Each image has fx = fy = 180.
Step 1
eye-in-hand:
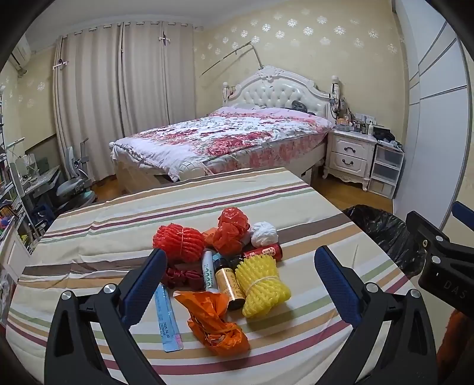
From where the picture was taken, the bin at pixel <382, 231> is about 40 centimeters away.
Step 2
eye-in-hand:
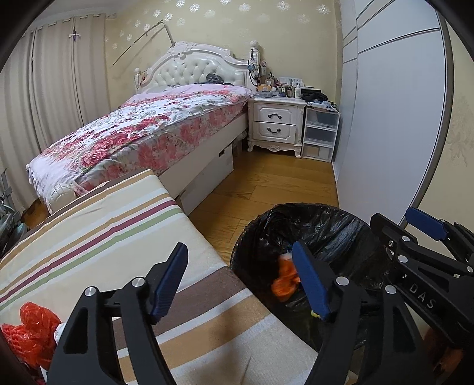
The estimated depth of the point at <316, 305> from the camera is 7 centimeters.
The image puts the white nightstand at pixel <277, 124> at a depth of 157 centimeters.
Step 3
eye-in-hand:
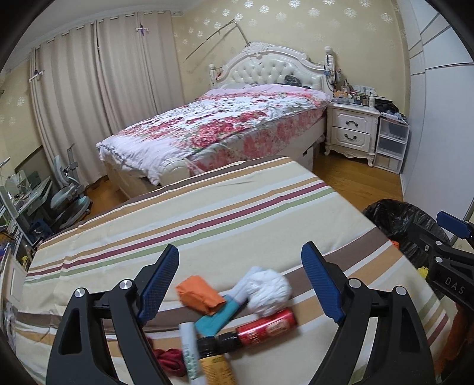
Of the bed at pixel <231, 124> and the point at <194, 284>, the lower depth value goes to the point at <194, 284>.
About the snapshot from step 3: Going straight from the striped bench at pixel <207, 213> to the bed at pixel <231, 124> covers 56 centimeters.
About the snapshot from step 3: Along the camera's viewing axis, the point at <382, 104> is 117 centimeters out.
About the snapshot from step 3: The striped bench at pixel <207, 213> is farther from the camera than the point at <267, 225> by 4 centimeters.
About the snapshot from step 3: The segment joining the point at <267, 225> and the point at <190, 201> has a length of 15 centimeters.
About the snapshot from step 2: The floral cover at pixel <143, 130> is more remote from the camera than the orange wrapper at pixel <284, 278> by 36 centimeters.
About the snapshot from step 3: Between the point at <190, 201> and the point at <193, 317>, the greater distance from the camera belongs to the point at <190, 201>.
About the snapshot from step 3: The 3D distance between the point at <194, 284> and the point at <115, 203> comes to 201 centimeters.
